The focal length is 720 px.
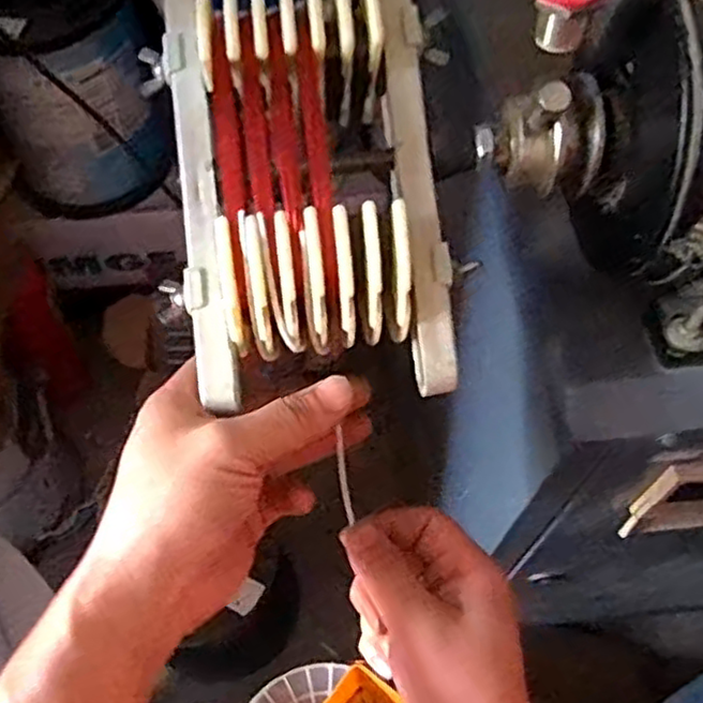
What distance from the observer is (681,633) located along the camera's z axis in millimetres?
944

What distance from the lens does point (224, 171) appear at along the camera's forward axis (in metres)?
0.30

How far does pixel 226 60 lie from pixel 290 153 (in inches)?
1.92

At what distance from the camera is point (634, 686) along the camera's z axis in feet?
2.82

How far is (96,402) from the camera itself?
100.2cm

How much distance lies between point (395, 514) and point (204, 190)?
0.17 meters

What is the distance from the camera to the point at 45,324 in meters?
0.94

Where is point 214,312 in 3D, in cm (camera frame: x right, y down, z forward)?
(-5.8, -1.5, 30.6)

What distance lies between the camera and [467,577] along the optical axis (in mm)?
322

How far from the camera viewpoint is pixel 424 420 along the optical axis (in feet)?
3.39

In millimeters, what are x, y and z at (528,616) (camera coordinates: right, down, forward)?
(192, 288, 763)

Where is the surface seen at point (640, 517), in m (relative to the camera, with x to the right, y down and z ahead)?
(0.189, 0.110, 0.477)

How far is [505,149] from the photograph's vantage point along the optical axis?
1.114ft

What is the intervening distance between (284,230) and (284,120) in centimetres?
4.6

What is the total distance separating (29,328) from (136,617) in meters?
0.77

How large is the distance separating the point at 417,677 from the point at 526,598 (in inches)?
19.68

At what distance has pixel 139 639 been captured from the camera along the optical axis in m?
0.24
